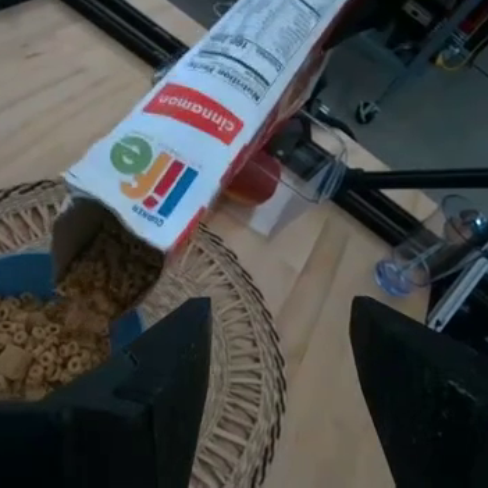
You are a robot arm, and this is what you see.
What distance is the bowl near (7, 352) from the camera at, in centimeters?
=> 34.2 centimeters.
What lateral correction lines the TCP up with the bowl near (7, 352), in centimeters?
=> 19.4 centimeters left.
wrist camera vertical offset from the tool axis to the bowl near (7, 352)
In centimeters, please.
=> 14.1 centimeters down.
